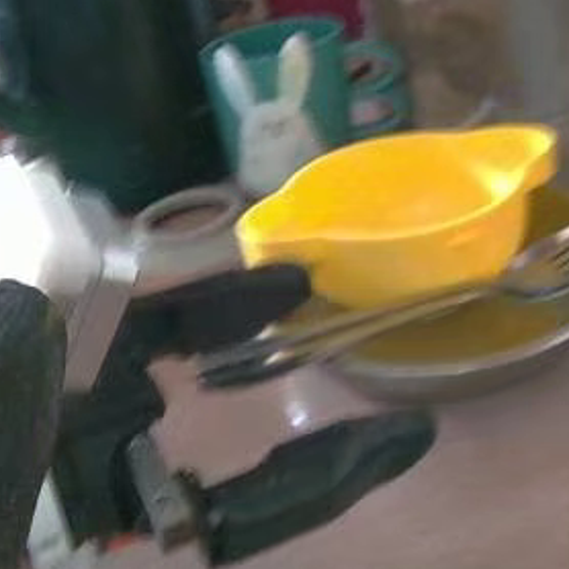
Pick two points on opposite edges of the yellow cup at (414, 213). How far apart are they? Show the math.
Actual size ≈ 12.5 cm
Edges: (244, 252), (534, 187)
Size in the image = √((534 - 244)² + (252 - 187)²) = 297 px
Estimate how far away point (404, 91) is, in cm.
47.9
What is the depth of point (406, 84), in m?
0.477
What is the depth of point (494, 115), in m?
0.469
